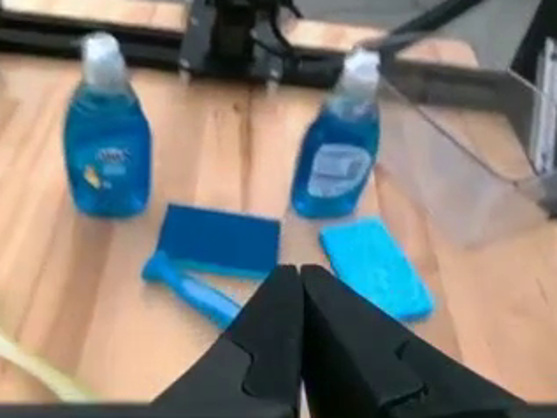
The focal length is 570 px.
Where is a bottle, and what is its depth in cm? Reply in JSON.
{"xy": [108, 136], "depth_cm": 45.6}
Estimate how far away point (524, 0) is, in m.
0.654
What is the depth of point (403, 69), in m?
0.651
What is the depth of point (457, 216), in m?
0.531
